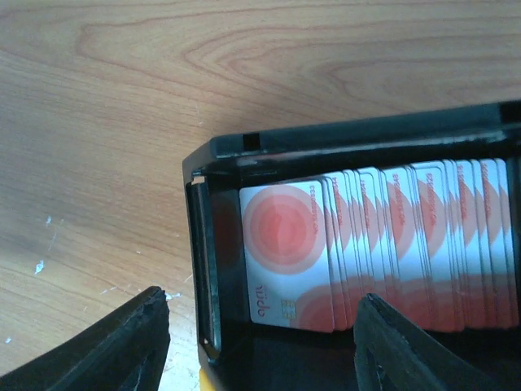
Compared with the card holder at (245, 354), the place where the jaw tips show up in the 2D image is higher.
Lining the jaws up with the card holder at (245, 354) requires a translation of 10 mm left and 84 mm down.
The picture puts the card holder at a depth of 172 mm.
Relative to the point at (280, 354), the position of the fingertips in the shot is higher.
